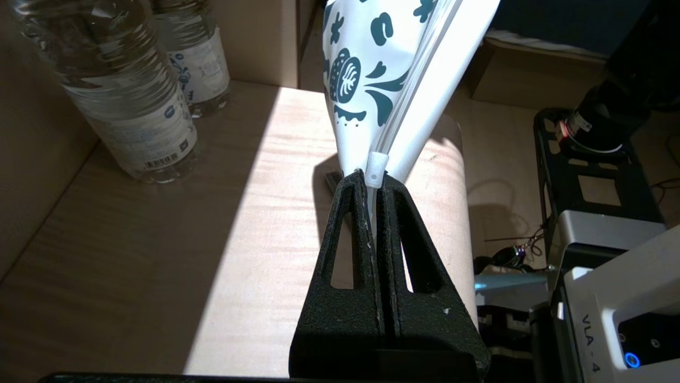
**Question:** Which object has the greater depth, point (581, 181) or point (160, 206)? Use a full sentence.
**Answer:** In this photo, of point (581, 181) and point (160, 206), the more distant one is point (581, 181).

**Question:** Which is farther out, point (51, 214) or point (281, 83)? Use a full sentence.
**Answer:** Out of point (51, 214) and point (281, 83), the one further from the camera is point (281, 83).

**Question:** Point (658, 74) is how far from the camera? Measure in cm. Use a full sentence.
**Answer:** In camera coordinates, point (658, 74) has a depth of 40.6 centimetres.

